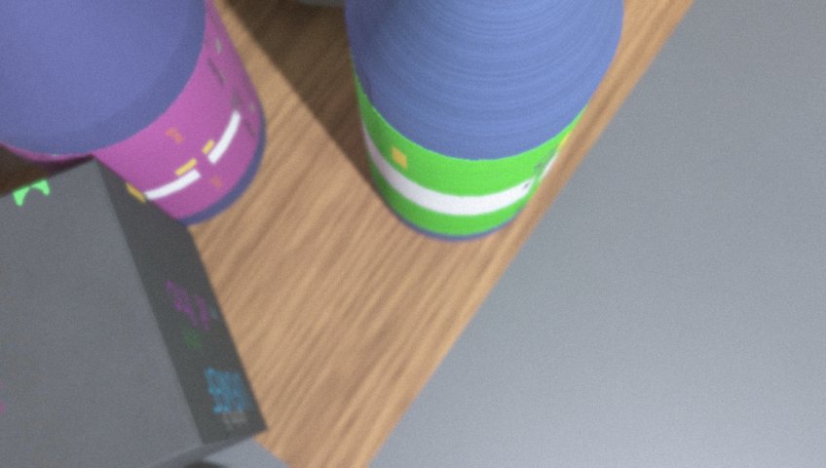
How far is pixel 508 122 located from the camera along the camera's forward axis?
18.1 cm

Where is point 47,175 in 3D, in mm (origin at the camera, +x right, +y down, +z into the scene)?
(-120, -19, 309)

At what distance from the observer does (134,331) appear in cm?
20.4

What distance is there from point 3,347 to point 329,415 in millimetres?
117

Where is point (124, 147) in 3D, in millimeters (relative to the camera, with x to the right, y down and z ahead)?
(-66, -20, 218)

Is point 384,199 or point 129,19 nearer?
point 129,19

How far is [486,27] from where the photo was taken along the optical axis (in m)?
0.159

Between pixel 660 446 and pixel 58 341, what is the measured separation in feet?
0.607

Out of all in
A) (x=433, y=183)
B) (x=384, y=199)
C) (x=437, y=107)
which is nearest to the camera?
(x=437, y=107)

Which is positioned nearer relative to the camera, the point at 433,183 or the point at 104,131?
the point at 104,131

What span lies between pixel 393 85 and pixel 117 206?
0.243 ft

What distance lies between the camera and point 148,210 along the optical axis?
24.8 centimetres

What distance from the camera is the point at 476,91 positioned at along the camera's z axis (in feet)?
0.567

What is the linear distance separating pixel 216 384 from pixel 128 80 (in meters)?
0.085

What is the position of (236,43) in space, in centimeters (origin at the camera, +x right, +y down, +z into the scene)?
(-5.9, -6.4, 31.7)

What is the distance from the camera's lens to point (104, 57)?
0.622 feet

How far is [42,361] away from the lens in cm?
20.2

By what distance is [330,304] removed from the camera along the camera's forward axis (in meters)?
0.302

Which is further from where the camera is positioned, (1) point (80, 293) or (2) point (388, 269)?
(2) point (388, 269)

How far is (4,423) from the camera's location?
0.200m

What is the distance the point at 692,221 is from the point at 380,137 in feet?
0.436

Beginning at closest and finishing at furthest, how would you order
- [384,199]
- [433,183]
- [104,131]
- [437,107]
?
1. [437,107]
2. [104,131]
3. [433,183]
4. [384,199]

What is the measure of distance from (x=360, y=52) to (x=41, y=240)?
8.3 centimetres
